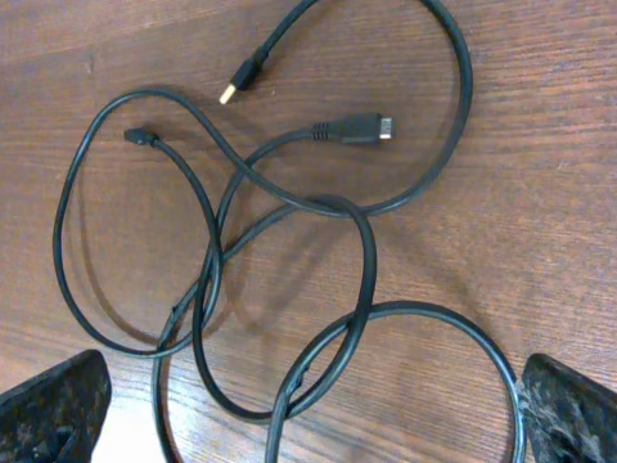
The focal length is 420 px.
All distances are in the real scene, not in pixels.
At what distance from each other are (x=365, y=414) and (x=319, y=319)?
2.14 inches

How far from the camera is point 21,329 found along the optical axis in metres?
0.379

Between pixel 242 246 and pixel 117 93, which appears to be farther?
pixel 117 93

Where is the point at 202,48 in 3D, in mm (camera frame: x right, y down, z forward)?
(-72, -124, 282)

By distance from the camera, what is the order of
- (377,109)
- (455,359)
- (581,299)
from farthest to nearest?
(377,109) → (455,359) → (581,299)

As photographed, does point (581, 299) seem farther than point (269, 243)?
No

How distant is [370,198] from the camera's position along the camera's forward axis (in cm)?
21.9

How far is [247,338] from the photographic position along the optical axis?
10.02 inches

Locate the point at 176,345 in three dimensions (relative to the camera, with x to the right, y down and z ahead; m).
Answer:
(-0.086, 0.074, 0.274)

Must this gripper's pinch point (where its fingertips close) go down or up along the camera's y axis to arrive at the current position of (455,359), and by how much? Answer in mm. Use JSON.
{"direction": "down", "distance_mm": 26}

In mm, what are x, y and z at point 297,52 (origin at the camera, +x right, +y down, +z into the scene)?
(-6, -105, 244)

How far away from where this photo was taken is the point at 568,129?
0.176 metres

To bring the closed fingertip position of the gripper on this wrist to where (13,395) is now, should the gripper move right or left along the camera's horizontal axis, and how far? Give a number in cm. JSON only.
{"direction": "left", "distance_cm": 5.1}

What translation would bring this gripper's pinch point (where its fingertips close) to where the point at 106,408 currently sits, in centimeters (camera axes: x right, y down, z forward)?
(-4.8, 0.7, 0.2)

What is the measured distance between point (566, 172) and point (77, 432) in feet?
0.633

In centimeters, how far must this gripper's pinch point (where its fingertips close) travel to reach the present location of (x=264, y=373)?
16.3

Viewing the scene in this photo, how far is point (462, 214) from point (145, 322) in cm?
22.7

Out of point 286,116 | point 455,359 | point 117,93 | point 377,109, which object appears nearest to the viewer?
point 455,359

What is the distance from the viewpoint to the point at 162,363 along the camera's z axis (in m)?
0.289

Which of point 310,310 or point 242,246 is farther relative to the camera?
point 242,246

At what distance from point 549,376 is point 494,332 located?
4.36 inches

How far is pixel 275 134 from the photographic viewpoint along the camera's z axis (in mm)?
250

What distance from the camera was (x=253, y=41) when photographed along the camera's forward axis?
26.1 cm

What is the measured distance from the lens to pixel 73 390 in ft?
0.272

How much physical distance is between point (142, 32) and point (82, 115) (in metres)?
0.088

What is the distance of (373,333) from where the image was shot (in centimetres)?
21.6

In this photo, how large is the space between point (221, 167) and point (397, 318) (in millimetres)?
145
